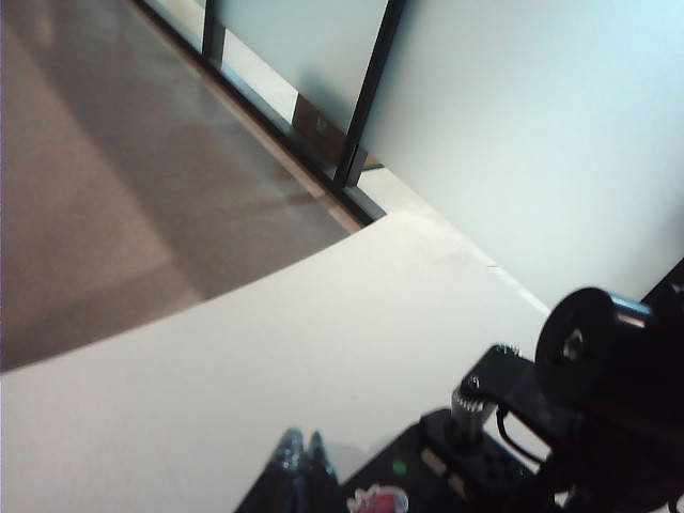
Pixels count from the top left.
distance camera pixel <62, 243>
[m] Roughly is fine.
1.4 metres

Of pixel <432, 385> and pixel <291, 106>, which lies nearer to the camera?
pixel <432, 385>

What distance is there between pixel <384, 486> and pixel <291, 106>? [m] Roughly is fine.
2.1 metres

Is the camera more than 4.1 metres away from pixel <92, 186>?
no

the depth at pixel <95, 36>? [m] Roughly is fine.
2.5 metres

pixel <384, 486> or pixel <100, 102> nearer to camera
pixel <384, 486>

